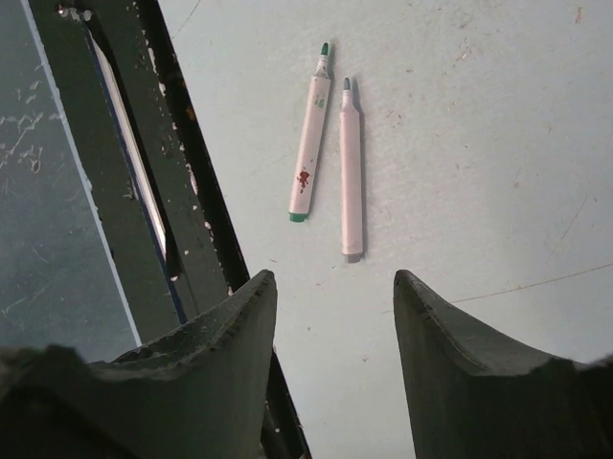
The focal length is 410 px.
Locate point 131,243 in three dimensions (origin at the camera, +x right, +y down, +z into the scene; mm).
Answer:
(-150, 12, 366)

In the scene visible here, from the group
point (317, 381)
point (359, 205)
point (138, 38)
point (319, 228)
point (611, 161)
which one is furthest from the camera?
point (138, 38)

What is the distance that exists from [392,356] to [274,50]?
21.5 cm

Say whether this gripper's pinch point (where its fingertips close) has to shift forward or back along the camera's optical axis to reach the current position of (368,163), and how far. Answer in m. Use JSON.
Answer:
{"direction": "forward", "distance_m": 0.104}

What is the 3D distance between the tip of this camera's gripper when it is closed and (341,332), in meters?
0.142

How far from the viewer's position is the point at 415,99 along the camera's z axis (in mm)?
231

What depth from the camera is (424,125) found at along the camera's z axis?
0.757ft

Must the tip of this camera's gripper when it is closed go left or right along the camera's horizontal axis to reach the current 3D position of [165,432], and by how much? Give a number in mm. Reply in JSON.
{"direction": "left", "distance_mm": 30}

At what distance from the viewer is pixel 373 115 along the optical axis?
246 mm

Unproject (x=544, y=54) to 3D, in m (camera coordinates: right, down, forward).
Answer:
(0.118, -0.087, 0.195)

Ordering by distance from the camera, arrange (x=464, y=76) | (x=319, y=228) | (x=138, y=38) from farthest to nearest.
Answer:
1. (x=138, y=38)
2. (x=319, y=228)
3. (x=464, y=76)

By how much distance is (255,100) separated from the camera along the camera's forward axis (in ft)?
0.940

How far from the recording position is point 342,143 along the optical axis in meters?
0.252

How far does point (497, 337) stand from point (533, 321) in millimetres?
159

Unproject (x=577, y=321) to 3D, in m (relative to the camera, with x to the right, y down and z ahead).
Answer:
(0.142, 0.049, 0.206)

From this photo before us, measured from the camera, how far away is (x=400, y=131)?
23.8 cm

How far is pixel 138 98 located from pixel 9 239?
0.256 meters

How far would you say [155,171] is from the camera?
1.124 feet

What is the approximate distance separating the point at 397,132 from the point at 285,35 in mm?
99

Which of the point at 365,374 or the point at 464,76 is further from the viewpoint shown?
the point at 365,374

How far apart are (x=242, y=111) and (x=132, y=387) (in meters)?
0.266

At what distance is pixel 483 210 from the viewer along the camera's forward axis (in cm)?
22.2

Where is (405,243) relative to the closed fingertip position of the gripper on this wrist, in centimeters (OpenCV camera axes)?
(5.0, -1.0, 9.8)

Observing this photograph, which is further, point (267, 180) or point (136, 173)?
point (136, 173)

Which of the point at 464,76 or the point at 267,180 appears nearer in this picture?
the point at 464,76

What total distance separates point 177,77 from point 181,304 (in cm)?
18.3

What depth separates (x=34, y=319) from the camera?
0.469m
